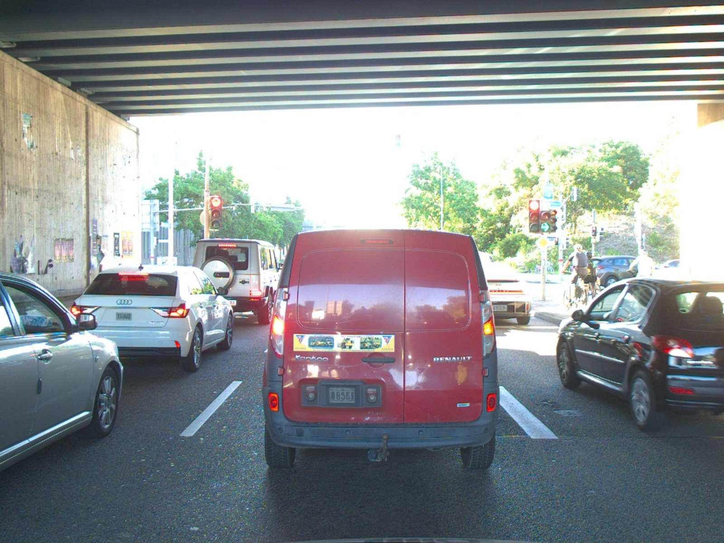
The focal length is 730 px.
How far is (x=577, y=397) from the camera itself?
8508 mm

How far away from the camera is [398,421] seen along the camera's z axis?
4999 millimetres

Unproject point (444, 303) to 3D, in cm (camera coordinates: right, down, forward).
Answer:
(58, 22, 509)

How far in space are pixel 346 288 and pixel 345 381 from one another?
0.62 metres

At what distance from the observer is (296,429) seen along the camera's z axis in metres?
5.02

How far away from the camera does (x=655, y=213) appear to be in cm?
5521

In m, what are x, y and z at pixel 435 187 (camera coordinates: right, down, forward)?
(7.11, -7.79, 70.79)

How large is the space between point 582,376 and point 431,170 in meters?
66.1

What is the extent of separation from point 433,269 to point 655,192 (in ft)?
171

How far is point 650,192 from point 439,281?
5219 cm

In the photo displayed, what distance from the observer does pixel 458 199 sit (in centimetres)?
6962

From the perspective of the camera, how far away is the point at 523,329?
55.5 feet

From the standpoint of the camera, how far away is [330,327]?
5058 mm

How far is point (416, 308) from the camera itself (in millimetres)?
5018

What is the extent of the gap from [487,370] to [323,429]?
1206 millimetres

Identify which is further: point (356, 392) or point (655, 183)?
point (655, 183)

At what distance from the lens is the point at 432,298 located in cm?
511

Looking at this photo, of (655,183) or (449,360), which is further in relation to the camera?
(655,183)

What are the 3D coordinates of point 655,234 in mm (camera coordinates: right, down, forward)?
(26948, -3259, 66369)

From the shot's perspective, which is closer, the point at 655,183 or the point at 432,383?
the point at 432,383

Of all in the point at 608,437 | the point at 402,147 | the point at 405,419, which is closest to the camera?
the point at 405,419

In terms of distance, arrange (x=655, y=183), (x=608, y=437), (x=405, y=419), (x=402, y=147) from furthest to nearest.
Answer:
1. (x=655, y=183)
2. (x=402, y=147)
3. (x=608, y=437)
4. (x=405, y=419)

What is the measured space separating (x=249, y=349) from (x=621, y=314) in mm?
6822
